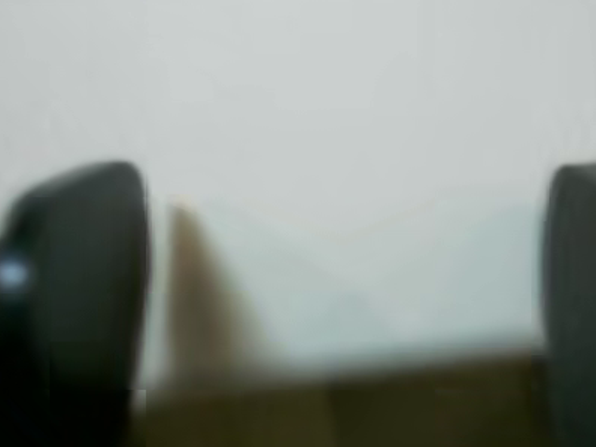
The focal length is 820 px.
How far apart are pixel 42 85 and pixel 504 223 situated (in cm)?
7.4

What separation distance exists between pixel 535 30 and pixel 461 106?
15 mm

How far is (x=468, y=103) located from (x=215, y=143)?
39 mm

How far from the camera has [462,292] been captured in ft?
0.413

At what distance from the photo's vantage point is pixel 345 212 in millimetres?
127

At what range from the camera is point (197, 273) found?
0.133 metres

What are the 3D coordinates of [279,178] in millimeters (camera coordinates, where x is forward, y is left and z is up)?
(128, 3, 7)

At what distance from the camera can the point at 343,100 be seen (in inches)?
4.86

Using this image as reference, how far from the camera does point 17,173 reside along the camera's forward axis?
0.134 m

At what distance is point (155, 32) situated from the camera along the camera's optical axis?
126 mm

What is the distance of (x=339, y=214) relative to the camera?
5.01 inches

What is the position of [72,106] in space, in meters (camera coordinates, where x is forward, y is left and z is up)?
(0.131, 0.034, 0.018)

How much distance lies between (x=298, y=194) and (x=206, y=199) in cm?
1.5

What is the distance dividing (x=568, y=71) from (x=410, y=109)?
23 mm

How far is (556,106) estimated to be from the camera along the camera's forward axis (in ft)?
0.386

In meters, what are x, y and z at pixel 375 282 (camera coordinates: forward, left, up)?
(0.128, -0.012, -0.009)

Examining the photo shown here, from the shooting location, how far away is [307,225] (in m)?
0.128

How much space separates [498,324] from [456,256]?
0.013m
